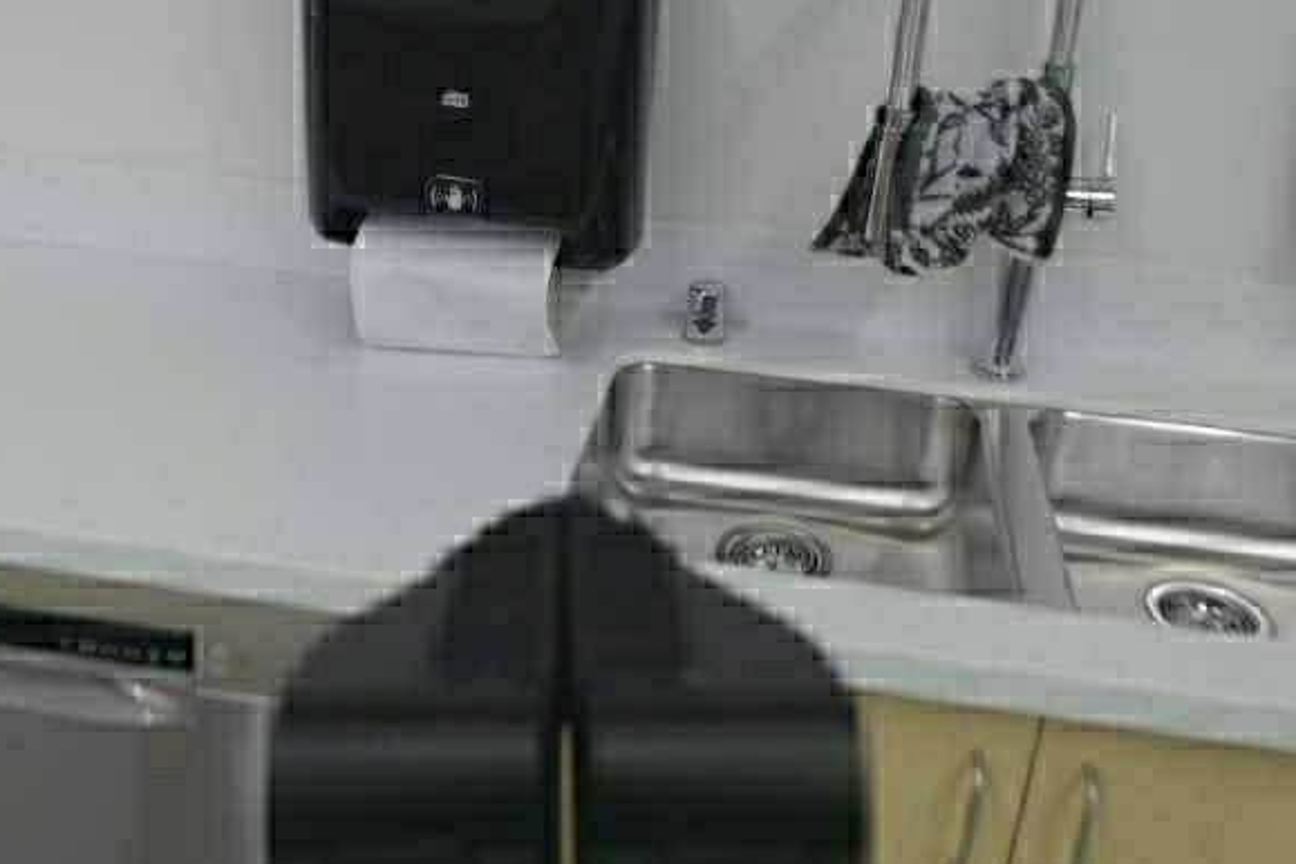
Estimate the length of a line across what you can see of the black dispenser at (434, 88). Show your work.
True size ≈ 28.9 cm
Opposite edges: (307, 88), (648, 88)
Apparent size = 648 − 307 = 341 px
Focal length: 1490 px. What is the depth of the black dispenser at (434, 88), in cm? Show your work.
Depth = focal length × true size ÷ apparent size = 1490 × 28.9 ÷ 341 = 126.3 cm
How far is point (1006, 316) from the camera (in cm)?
133.2
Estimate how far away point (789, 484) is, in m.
1.385
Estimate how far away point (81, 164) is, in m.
1.512
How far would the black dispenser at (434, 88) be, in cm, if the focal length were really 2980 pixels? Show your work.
Depth = focal length × true size ÷ apparent size = 2980 × 28.9 ÷ 341 = 252.6 cm
